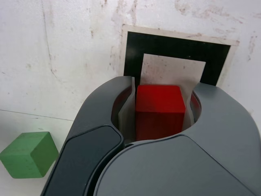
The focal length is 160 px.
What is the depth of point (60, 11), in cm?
14.5
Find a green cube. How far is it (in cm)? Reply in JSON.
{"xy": [28, 154], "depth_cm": 17.6}
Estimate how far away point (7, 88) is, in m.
0.185
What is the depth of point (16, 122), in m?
0.207
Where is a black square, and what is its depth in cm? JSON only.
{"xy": [176, 46], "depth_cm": 15.0}
